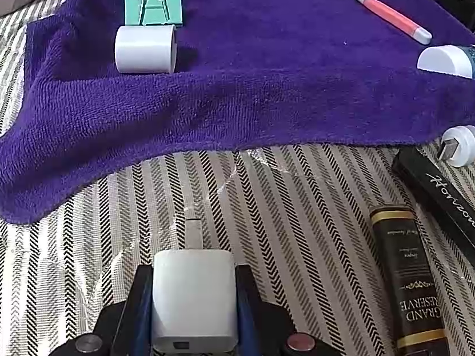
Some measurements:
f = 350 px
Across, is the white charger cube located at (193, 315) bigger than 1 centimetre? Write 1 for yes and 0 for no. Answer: 1
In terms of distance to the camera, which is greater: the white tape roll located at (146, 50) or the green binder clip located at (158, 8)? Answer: the green binder clip
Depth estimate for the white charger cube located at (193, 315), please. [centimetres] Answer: around 9.9 centimetres
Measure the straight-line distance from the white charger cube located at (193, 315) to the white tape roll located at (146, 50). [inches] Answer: around 5.5 inches
